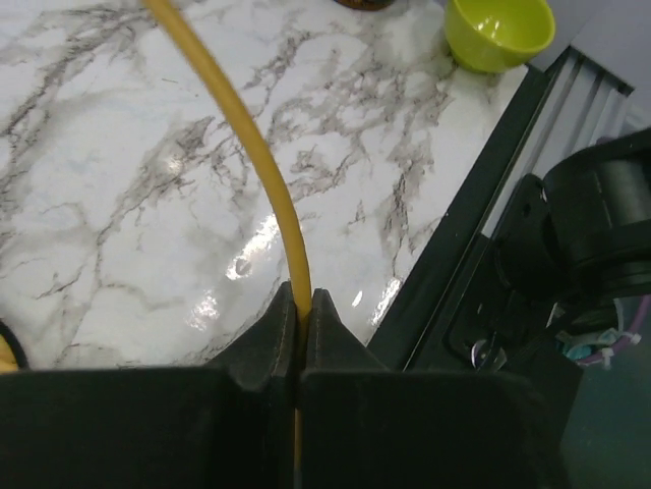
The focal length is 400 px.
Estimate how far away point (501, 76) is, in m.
0.433
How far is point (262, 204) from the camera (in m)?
0.311
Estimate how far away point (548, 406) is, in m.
0.302
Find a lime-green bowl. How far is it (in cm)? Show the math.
Location: (498, 31)
Edges: (446, 36), (553, 36)
Size in the image = 553 - 446 = 107 px
Physical size: about 10.1 cm
Distance from the camera = focal length * physical size / size in the image = 400 * 10.1 / 107 = 37.8 cm
